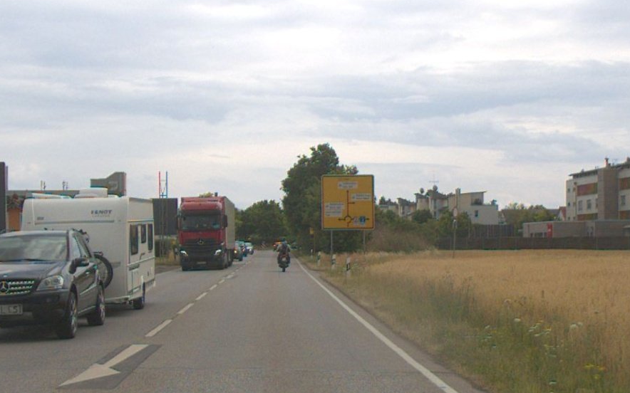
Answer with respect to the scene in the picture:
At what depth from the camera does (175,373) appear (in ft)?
42.9

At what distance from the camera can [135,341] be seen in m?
17.4

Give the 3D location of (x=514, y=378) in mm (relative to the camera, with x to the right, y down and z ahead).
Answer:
(2107, 1838, 12186)

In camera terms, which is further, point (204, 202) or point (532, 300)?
point (204, 202)

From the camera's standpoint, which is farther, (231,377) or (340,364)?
(340,364)

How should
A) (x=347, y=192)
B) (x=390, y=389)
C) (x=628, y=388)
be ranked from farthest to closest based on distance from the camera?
(x=347, y=192) > (x=390, y=389) > (x=628, y=388)

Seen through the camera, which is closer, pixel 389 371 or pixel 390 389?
pixel 390 389

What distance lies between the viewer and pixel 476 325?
1850cm

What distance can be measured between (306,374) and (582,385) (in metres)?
3.17

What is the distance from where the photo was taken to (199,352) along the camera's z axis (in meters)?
15.7

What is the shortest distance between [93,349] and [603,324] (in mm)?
6908

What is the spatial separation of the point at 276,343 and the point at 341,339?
5.35ft

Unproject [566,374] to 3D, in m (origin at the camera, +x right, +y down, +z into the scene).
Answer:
(2.59, 1.75, 11.87)

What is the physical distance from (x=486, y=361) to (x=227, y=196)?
2128 inches

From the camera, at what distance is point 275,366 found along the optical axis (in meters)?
13.9

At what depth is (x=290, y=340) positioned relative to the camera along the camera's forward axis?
58.2 ft

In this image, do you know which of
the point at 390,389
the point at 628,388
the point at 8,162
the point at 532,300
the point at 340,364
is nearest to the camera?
the point at 628,388

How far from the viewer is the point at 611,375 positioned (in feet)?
37.7

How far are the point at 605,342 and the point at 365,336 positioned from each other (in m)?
5.76

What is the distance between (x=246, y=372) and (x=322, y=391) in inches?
72.7

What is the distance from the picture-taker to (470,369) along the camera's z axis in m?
13.6

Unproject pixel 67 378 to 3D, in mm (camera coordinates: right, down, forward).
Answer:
(-2739, 1918, 12613)

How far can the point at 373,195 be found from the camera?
253 ft
